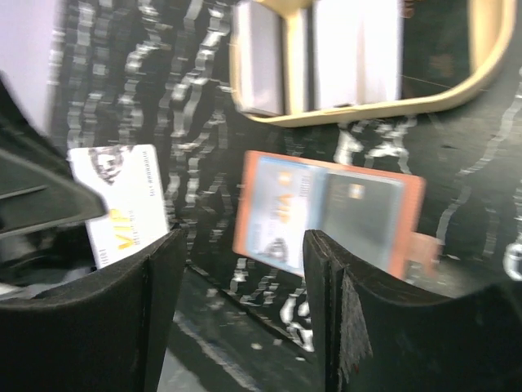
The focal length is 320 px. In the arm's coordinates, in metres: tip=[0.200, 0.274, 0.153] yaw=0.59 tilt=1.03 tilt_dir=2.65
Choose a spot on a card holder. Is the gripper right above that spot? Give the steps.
Card holder: at (490, 16)
Spot straight below the gripper: (347, 217)
Gap right in the image ≈ 0.091 m
Gap up in the image ≈ 0.125 m
Image right, in the arm's axes = (cos(yaw), sin(yaw)) = (cos(0.59), sin(0.59)) = (0.831, 0.556)
Image up, in the arm's axes = (-sin(yaw), cos(yaw)) = (-0.556, 0.831)
Move = gap right · image right + gap up · image up = 0.091 · (0.831, 0.556) + 0.125 · (-0.556, 0.831) = (0.006, 0.154) m
New position = tip + move = (0.200, 0.274) + (0.006, 0.154) = (0.206, 0.428) m
Distance to move = √(0.006² + 0.154²) = 0.154 m
Lined up (within 0.02 m)? 0.154 ≥ 0.02, so no
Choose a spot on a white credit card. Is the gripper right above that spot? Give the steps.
White credit card: at (122, 173)
Spot straight below the gripper: (347, 217)
Gap right in the image ≈ -0.071 m
Gap up in the image ≈ 0.031 m
Image right, in the arm's axes = (cos(yaw), sin(yaw)) = (cos(0.59), sin(0.59)) = (0.831, 0.556)
Image up, in the arm's axes = (-sin(yaw), cos(yaw)) = (-0.556, 0.831)
Move = gap right · image right + gap up · image up = -0.071 · (0.831, 0.556) + 0.031 · (-0.556, 0.831) = (-0.076, -0.014) m
New position = tip + move = (0.200, 0.274) + (-0.076, -0.014) = (0.124, 0.260) m
Distance to move = √((-0.076)² + (-0.014)²) = 0.077 m
Lined up (within 0.02 m)? 0.077 ≥ 0.02, so no
